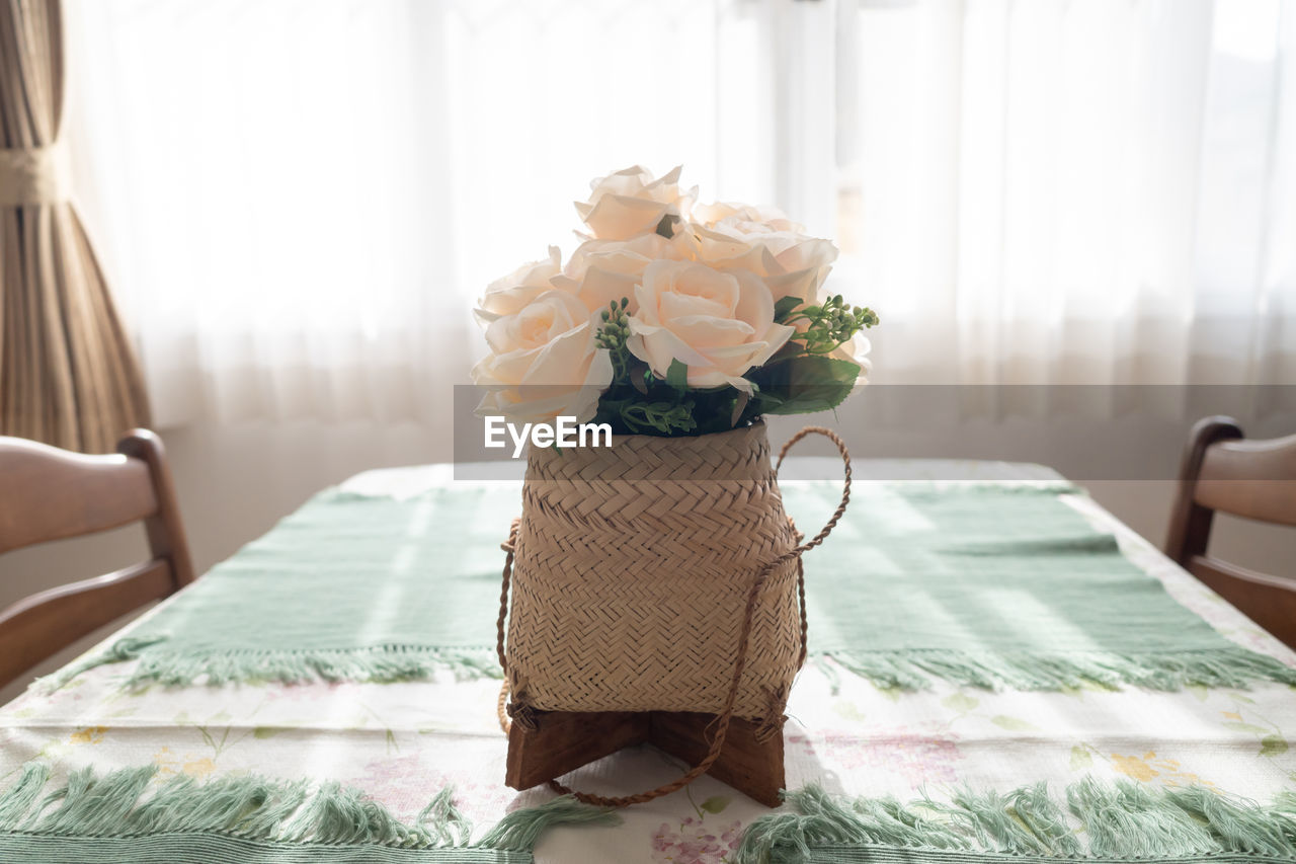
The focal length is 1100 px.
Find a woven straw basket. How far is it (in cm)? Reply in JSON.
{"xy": [655, 581], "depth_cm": 71.2}
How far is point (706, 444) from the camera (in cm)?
71.3
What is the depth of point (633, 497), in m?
0.706
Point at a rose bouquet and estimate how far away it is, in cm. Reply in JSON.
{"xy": [671, 318], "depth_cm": 65.8}
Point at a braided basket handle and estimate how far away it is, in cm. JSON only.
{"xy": [741, 636], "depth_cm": 72.3}
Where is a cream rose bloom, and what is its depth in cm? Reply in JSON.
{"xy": [704, 323], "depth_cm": 64.8}
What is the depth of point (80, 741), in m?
0.827
